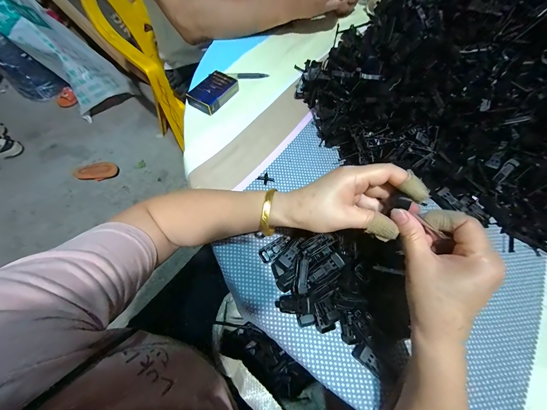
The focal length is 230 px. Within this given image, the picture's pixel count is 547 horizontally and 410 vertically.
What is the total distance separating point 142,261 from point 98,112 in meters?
1.83

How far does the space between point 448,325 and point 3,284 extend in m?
0.33

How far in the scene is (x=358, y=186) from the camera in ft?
0.71

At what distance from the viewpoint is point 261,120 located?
0.43 meters

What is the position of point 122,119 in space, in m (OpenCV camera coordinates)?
(-0.986, -0.558, 1.534)

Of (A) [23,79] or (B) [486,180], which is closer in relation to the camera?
(B) [486,180]

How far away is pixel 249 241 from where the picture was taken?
0.34 metres

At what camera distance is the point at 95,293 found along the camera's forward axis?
205 millimetres

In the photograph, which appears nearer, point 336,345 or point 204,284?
point 336,345

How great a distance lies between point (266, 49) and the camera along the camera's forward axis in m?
0.54

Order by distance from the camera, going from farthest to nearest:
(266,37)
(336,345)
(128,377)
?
1. (266,37)
2. (336,345)
3. (128,377)

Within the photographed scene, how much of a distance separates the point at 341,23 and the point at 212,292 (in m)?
0.76

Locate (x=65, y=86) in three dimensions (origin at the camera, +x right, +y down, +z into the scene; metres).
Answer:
(-1.403, -0.799, 1.581)

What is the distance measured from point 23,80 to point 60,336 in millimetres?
2249

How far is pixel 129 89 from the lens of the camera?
1644 mm

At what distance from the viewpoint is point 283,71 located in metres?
0.50

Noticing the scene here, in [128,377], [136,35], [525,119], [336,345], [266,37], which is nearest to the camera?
[128,377]

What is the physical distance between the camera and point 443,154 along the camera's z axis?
362 mm

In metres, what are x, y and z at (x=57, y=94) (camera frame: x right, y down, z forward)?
(-1.511, -0.769, 1.638)

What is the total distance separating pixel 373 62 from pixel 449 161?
0.631 ft

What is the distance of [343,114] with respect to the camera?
388mm

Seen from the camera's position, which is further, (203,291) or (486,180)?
(203,291)

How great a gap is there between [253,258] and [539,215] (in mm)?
416
